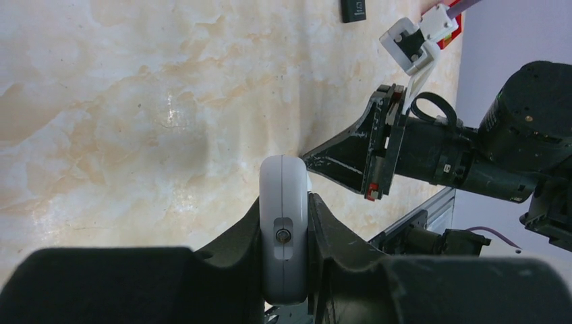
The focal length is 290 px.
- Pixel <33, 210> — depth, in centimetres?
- About 17.7 cm.
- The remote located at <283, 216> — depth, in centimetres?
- About 10.3 cm.
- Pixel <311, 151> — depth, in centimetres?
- About 31.4 cm.
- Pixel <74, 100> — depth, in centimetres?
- About 18.2 cm.
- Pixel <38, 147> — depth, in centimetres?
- About 17.4 cm.
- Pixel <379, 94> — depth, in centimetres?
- About 25.9 cm.
